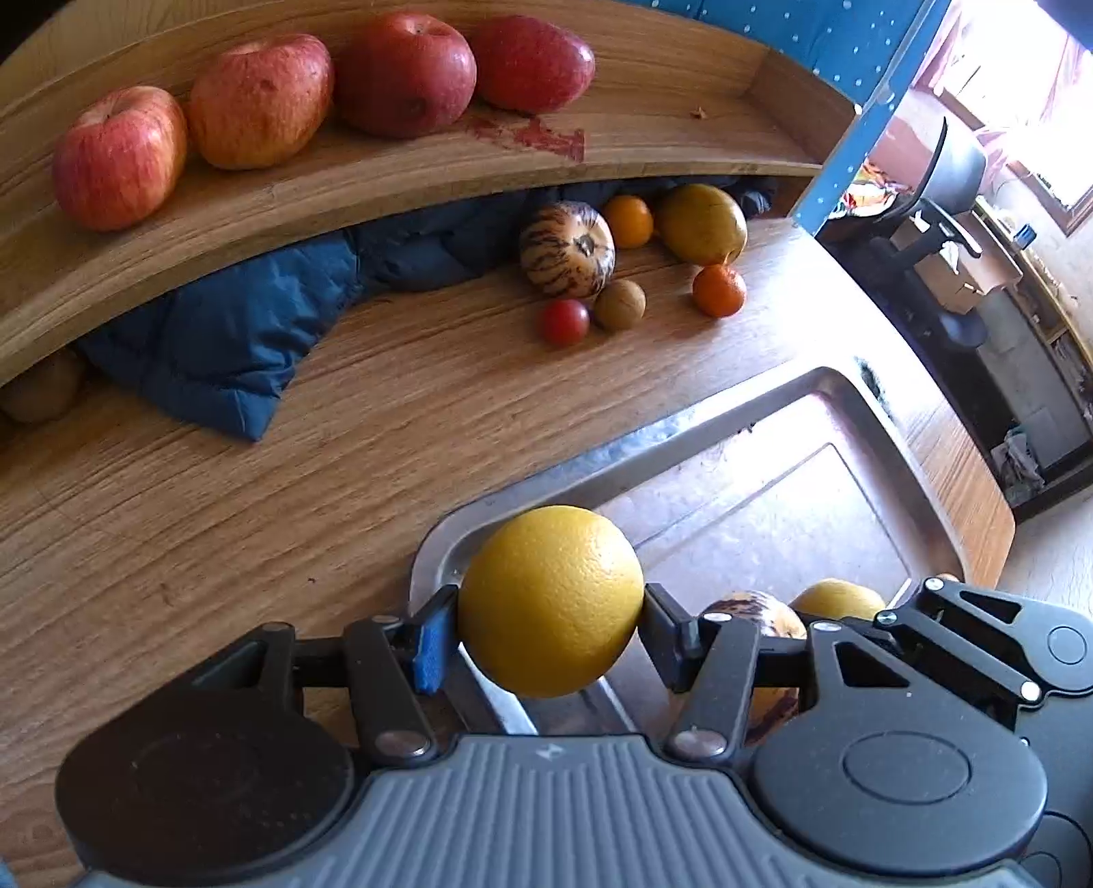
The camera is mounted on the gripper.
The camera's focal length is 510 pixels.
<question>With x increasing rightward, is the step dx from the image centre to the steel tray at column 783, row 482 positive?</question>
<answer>yes</answer>
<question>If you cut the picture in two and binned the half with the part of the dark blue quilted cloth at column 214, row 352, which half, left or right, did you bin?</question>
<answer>left</answer>
